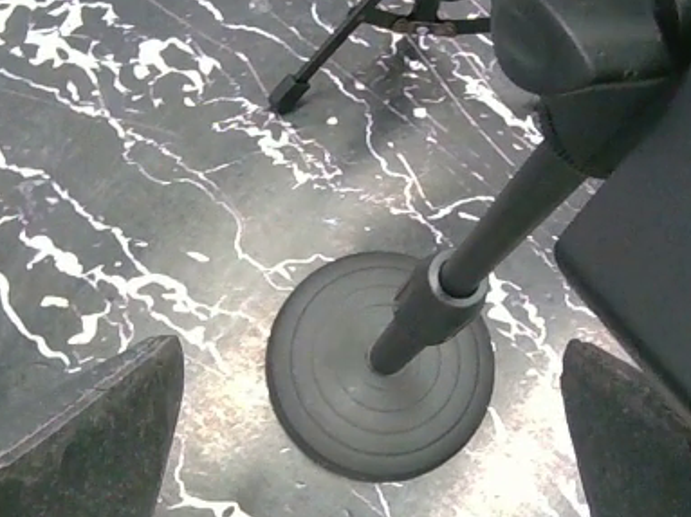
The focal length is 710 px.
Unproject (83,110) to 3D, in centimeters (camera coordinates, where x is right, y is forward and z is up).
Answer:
(-13.4, 37.1, 7.6)

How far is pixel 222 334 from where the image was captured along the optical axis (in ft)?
1.123

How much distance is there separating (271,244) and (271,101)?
76 millimetres

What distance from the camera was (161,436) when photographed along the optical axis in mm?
138

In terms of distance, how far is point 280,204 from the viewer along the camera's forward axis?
365mm

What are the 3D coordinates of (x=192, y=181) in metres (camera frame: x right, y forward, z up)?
(-0.078, 0.365, 0.039)

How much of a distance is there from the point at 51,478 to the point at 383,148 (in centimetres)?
30.7

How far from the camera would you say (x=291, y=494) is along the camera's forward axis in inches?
12.70

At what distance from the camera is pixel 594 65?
10.0 centimetres

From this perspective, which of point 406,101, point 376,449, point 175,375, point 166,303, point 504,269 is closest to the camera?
point 175,375

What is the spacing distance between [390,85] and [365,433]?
7.50 inches

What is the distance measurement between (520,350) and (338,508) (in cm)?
11.9

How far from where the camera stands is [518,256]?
370 mm

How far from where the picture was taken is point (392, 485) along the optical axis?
0.328 metres

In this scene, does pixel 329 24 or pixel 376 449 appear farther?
pixel 329 24

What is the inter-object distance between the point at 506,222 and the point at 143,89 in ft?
0.869

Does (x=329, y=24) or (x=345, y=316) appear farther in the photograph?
(x=329, y=24)

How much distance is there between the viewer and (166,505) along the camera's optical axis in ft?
1.037

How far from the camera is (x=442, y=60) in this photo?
0.402 m

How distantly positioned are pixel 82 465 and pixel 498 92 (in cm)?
34.5

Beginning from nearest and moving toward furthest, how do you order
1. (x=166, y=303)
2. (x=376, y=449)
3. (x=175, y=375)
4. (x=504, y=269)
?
(x=175, y=375) → (x=376, y=449) → (x=166, y=303) → (x=504, y=269)

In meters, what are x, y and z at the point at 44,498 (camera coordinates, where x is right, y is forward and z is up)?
(-0.038, 0.091, -0.031)

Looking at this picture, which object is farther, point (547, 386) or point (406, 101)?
point (406, 101)
